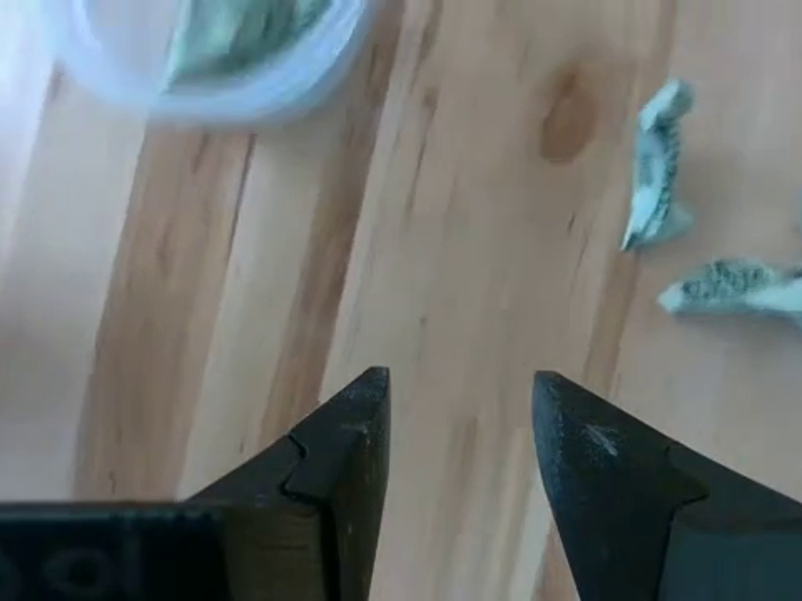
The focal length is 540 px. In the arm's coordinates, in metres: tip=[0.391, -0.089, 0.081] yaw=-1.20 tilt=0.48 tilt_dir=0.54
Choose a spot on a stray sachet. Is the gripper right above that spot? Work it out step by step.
Stray sachet: pixel (659, 219)
Going straight down, the gripper lands at: (469, 387)
Offset right in the picture ≈ 0.062 m
Offset up in the picture ≈ 0.054 m
Picture right, in the arm's axes = (cos(yaw), sin(yaw)) = (cos(-1.20), sin(-1.20)) = (0.362, -0.932)
Picture up, in the arm's axes = (-sin(yaw), cos(yaw)) = (0.932, 0.362)
Move = offset right · picture right + offset up · picture up = 0.062 · (0.362, -0.932) + 0.054 · (0.932, 0.362) = (0.073, -0.038) m
Target = tip + move = (0.391, -0.089) + (0.073, -0.038) = (0.464, -0.127) m
Length of the move = √(0.073² + (-0.038)²) = 0.082 m
Lined up (within 0.02 m)? 0.082 ≥ 0.02, so no
